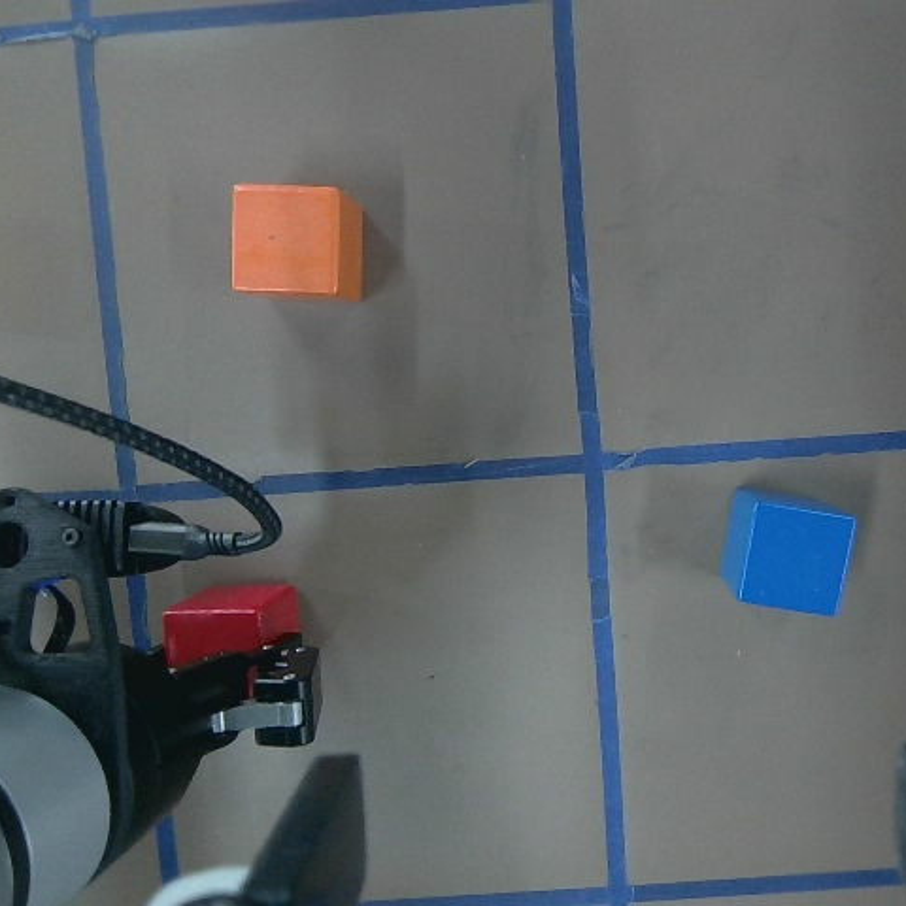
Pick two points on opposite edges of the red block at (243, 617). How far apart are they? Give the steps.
True span ≈ 6.7 cm
Edge pixels: (165, 634), (299, 605)
Apparent span = √((299 - 165)² + (634 - 605)²) = 137 px
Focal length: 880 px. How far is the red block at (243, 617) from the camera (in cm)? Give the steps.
Depth = focal length · true span / apparent span = 880 · 6.7 / 137 = 43.0 cm
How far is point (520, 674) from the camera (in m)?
0.47
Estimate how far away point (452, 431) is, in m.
0.46
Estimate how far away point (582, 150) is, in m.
0.45
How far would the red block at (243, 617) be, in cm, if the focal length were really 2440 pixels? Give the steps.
Depth = focal length · true span / apparent span = 2440 · 6.7 / 137 = 119.3 cm
